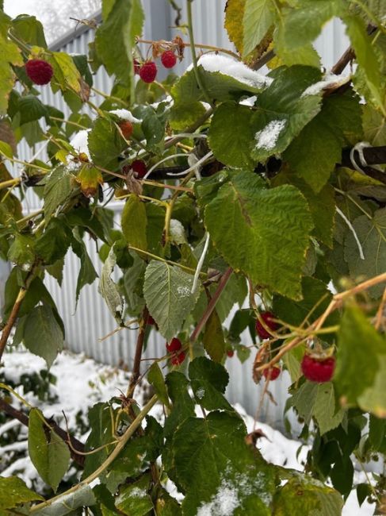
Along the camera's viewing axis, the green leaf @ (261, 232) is 508 mm out.
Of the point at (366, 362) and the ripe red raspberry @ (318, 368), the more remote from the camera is the ripe red raspberry @ (318, 368).
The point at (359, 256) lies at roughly 643 mm from the camera.
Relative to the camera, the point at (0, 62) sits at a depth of 649 mm.
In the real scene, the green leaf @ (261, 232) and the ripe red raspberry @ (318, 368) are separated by 118 mm, point to point.
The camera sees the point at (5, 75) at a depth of 654 mm.
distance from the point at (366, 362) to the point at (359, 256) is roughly 312 mm
